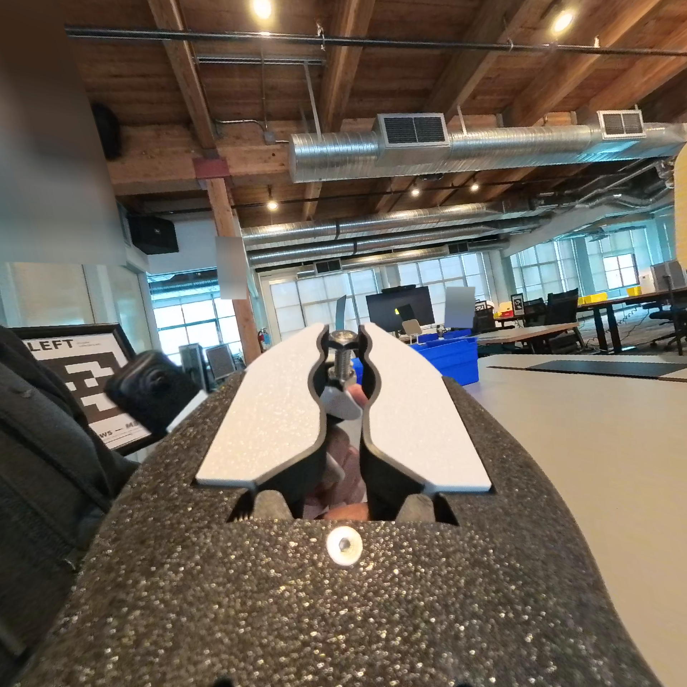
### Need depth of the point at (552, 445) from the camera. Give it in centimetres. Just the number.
31.4

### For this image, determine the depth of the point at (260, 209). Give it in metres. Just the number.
4.836

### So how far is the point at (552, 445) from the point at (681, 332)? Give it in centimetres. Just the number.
472.1

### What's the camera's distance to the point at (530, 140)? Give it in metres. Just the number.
3.194

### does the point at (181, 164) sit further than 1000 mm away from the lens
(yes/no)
Yes

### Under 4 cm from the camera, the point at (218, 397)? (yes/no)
No

